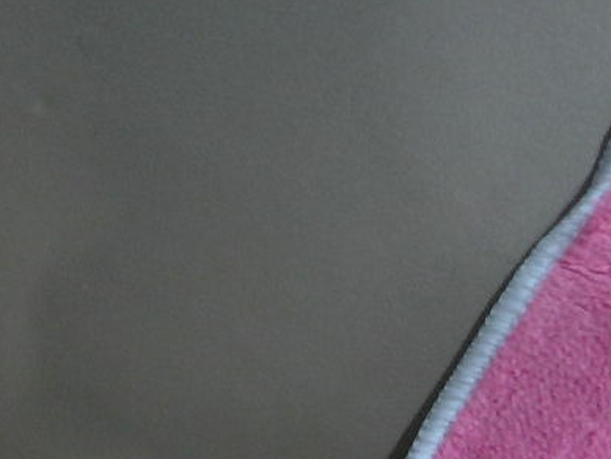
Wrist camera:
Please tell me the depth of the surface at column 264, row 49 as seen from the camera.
18.0cm
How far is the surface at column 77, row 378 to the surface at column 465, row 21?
12.7cm
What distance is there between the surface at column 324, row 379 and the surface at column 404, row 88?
7.3cm
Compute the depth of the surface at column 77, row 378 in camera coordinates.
18.2cm
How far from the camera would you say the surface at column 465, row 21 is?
17.5cm
